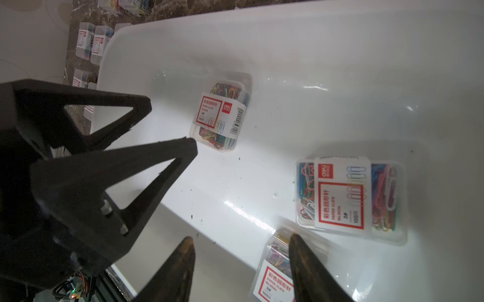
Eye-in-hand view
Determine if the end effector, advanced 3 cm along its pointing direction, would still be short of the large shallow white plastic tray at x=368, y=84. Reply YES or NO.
YES
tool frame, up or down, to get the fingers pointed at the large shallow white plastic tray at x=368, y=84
up
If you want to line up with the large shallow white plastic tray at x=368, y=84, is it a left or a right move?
right
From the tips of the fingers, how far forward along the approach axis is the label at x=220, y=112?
10.8 cm
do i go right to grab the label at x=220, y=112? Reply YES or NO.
NO
